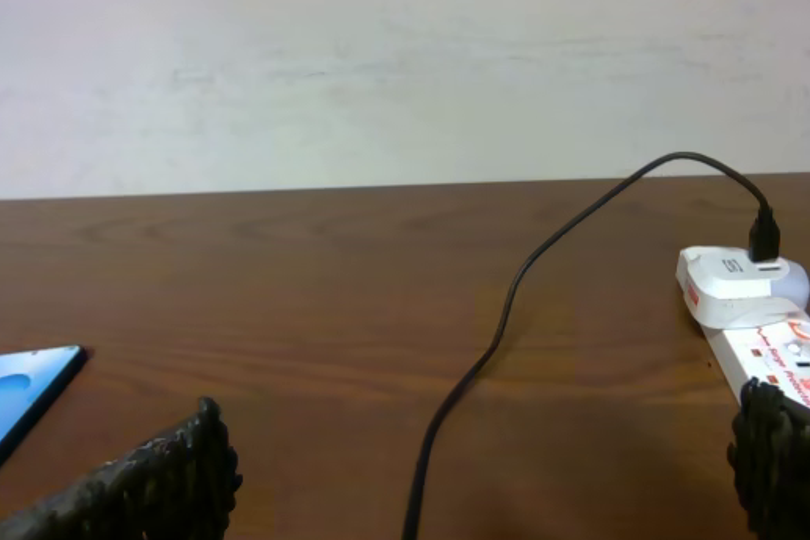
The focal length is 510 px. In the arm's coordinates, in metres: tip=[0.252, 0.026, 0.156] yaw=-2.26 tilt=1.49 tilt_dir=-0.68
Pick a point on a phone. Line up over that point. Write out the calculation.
Phone: pixel (21, 381)
Spot straight below the gripper: below the image
Offset right in the image ≈ -0.335 m
Offset up in the image ≈ 0.204 m
Image right, in the arm's axes = (cos(yaw), sin(yaw)) = (cos(-2.26), sin(-2.26)) = (-0.636, -0.772)
Image up, in the arm's axes = (-sin(yaw), cos(yaw)) = (0.772, -0.636)
Move = offset right * image right + offset up * image up = -0.335 * (-0.636, -0.772) + 0.204 * (0.772, -0.636) = (0.371, 0.129) m
Goal = tip + move = (0.252, 0.026) + (0.371, 0.129) = (0.623, 0.155) m
Distance to move = sqrt(0.371^2 + 0.129^2) = 0.393 m
Lined up already (within 0.02 m)? 0.393 >= 0.02, so no
